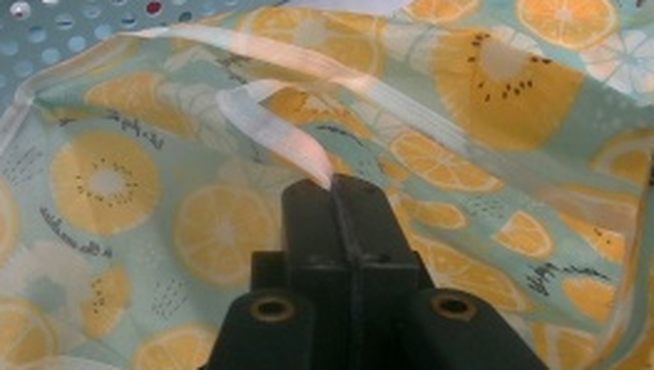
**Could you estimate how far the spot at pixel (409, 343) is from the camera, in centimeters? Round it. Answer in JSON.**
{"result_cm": 7}

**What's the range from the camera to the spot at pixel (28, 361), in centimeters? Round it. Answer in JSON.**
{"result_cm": 20}

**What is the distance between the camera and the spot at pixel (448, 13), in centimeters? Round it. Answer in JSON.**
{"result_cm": 31}

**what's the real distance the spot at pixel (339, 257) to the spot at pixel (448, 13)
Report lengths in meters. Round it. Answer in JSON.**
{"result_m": 0.26}

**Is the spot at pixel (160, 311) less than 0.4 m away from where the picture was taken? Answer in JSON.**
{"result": true}

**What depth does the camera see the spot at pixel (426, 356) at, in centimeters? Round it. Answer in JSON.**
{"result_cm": 7}

